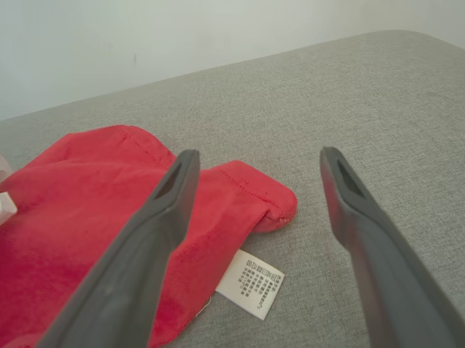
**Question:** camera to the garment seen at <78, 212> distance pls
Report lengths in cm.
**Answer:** 18.9 centimetres

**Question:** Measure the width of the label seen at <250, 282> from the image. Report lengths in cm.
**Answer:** 3.4 centimetres

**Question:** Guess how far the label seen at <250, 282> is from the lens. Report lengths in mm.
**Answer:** 171 millimetres

